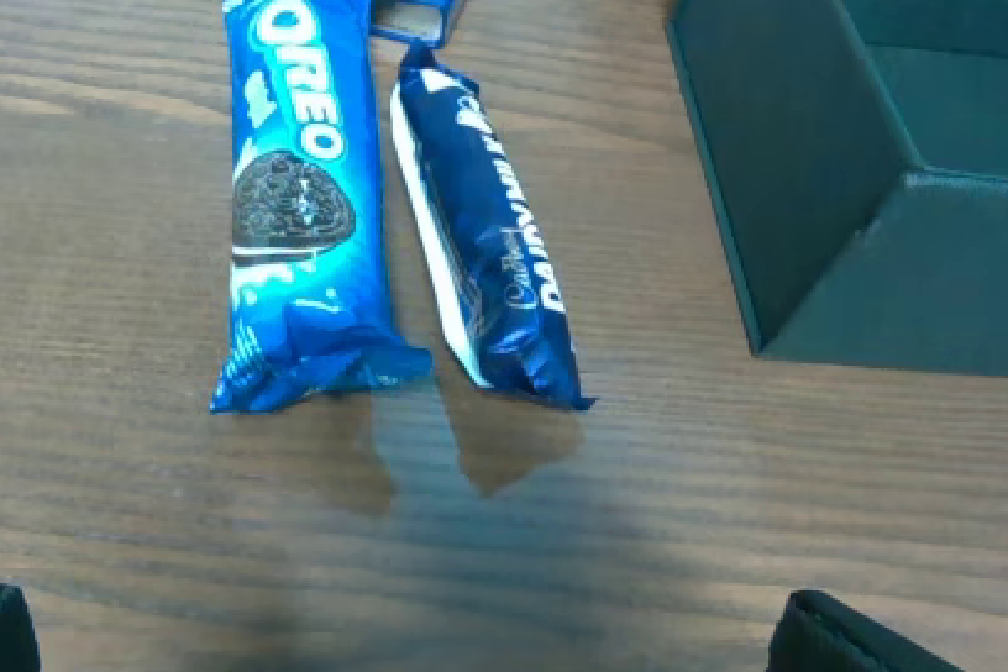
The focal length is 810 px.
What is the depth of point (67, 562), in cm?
20.0
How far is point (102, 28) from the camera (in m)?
0.319
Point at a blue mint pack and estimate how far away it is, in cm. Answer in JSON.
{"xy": [492, 273], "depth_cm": 23.1}
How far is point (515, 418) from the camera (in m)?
0.234
